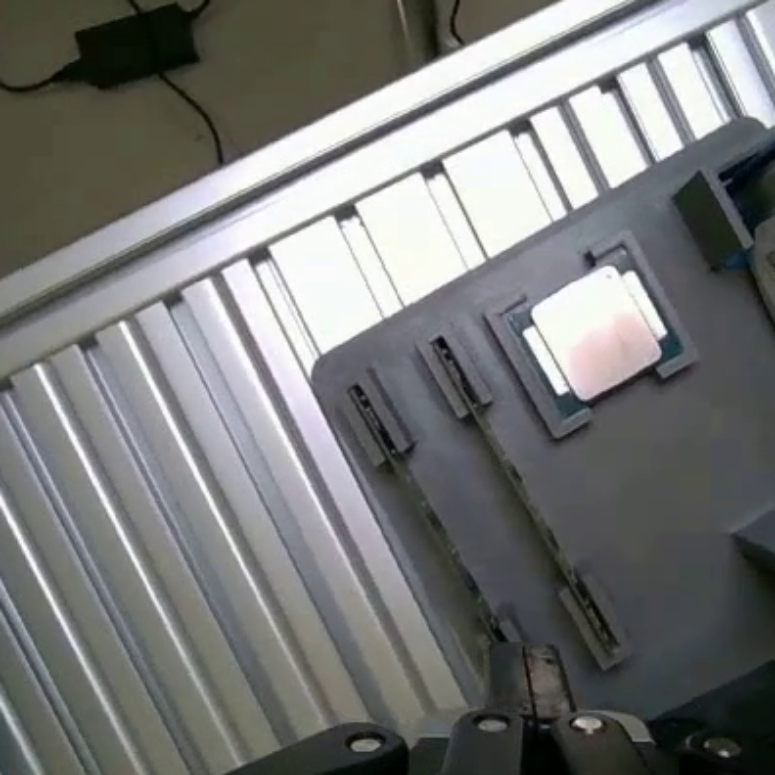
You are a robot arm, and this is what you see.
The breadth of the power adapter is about 9.1 centimeters.
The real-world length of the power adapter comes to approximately 18.8 centimeters.
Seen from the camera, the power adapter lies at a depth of 115.1 centimeters.
